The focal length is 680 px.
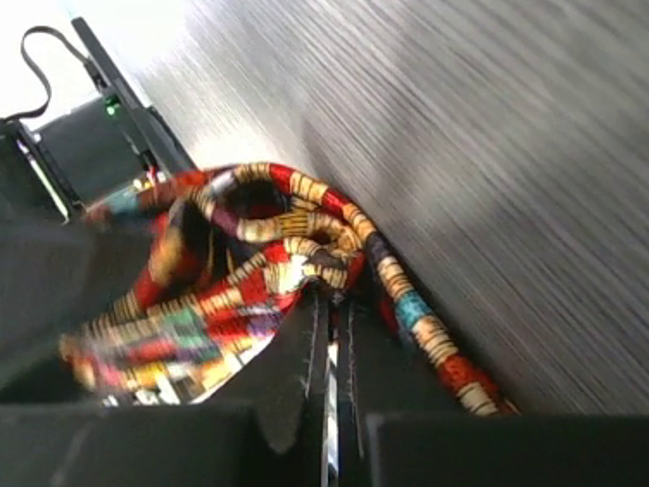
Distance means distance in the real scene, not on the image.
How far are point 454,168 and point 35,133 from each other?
1.425 feet

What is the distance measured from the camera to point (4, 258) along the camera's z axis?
0.129m

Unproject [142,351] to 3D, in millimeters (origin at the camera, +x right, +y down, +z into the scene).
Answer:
(-36, 21, 136)

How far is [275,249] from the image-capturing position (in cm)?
13.6

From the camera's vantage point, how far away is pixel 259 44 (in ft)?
0.422

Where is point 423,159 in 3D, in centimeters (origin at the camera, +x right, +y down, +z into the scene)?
(1.3, -1.1, 9.0)

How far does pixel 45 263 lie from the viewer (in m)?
0.128

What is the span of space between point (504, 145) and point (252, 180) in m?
0.083

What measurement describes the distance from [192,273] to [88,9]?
14.25 inches

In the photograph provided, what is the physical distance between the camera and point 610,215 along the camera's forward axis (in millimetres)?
60

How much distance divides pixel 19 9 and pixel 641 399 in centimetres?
77.5

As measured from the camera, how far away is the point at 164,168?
1.528 feet

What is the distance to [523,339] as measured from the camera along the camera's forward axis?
94 mm

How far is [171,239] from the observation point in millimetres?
134

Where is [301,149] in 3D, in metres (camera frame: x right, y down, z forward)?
(-0.005, -0.020, 0.145)

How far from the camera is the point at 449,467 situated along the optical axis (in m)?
0.038

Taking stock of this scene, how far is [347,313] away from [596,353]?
0.057m

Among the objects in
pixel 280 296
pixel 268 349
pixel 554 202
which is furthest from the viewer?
pixel 280 296

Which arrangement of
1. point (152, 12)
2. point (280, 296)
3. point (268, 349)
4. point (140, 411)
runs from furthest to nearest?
point (152, 12) > point (280, 296) > point (268, 349) > point (140, 411)

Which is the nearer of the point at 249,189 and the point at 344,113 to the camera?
the point at 344,113

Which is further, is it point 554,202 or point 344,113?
point 344,113

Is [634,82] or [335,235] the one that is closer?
[634,82]
